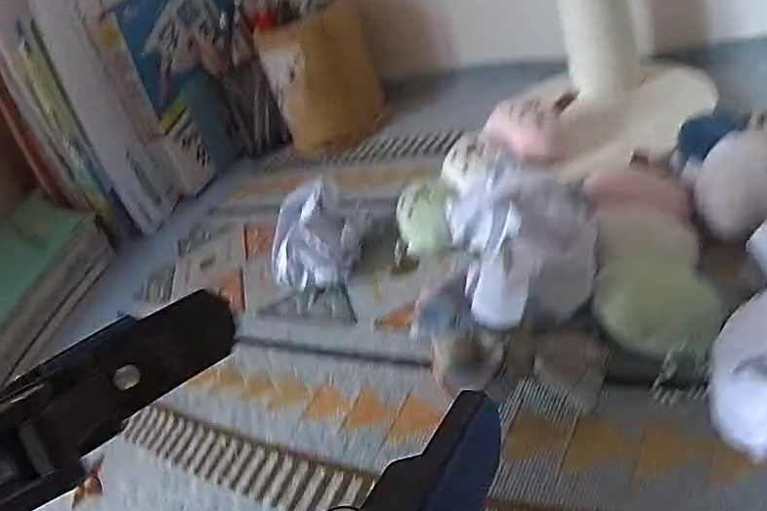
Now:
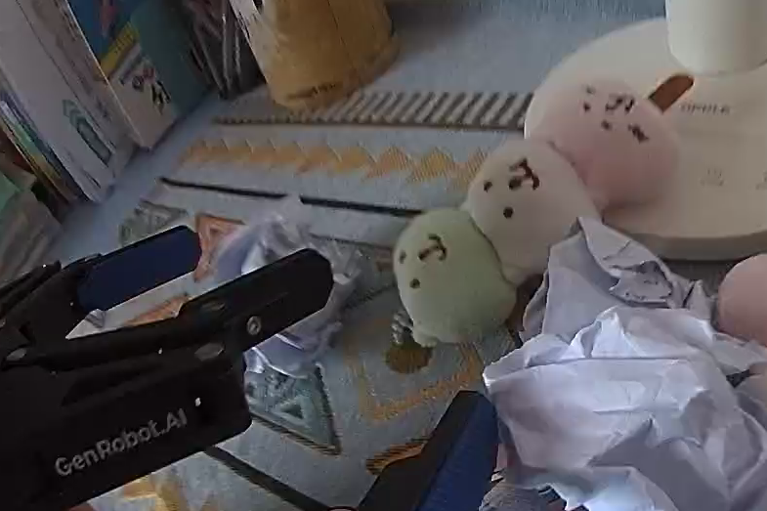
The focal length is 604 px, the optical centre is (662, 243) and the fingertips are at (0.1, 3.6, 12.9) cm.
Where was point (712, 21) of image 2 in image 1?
[595, 63]
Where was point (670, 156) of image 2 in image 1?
[563, 140]
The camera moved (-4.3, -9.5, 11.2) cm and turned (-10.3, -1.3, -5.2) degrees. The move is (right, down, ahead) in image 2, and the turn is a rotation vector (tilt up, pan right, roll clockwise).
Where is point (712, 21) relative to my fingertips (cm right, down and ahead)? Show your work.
Match in image 1: (595, 63)
Lens distortion: small
Without the rotation = (595, 63) rotated by (10.3, 1.3, 5.2) degrees = (627, -68)
Shift in y = -68 - 21 = -89 px
Pixels from centre = -68 - 243 = -311 px
Depth = (focal length × move down - pixels from centre × move ahead) / shift = (604 × (-9.5) - (-311) × 11.2) / (-89) = (-5738 - (-3483.2)) / (-89) = -2254.8 / (-89) = 25.3 cm
Right of the camera ≈ 2.2 cm
Down from the camera ≈ -9.8 cm
From the fingertips = (right, down, depth) - fingertips = (2.2, -9.8, 25.3) - (0.1, 3.6, 12.9) = (2.1, -13.4, 12.4) cm
Between the fingers? no
